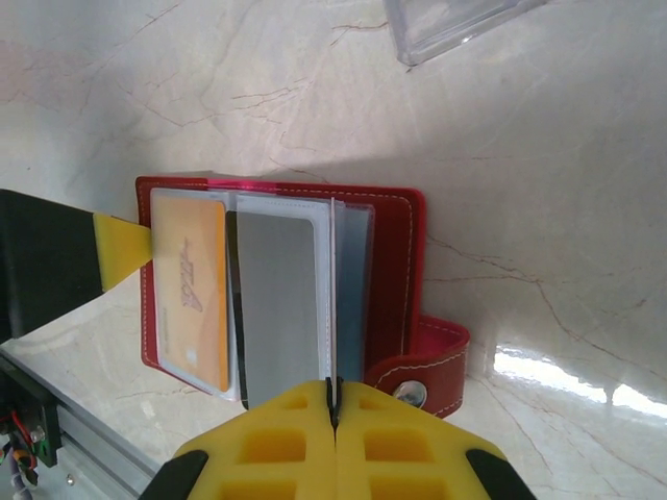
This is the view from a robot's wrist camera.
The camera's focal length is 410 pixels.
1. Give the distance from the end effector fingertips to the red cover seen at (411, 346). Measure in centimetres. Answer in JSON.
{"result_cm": 4.4}
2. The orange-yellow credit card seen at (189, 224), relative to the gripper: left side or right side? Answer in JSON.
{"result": "left"}
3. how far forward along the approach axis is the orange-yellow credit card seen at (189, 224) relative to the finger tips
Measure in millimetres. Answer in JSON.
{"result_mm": 100}
